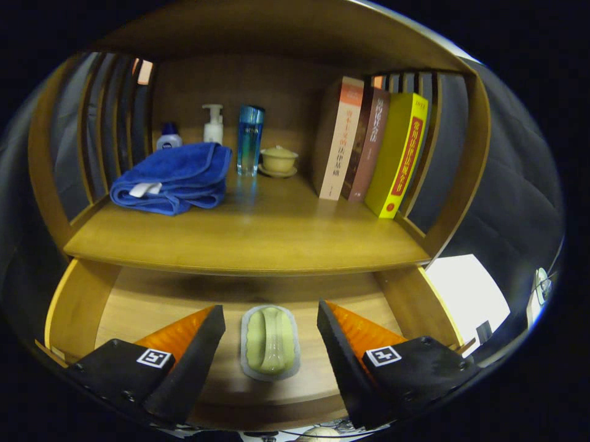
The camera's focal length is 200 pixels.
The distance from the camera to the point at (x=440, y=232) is 0.24 m.
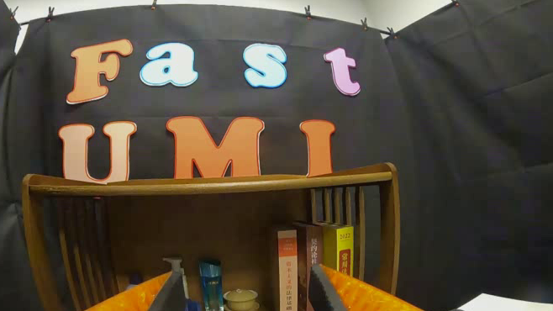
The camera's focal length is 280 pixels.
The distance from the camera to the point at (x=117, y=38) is 0.97 m.
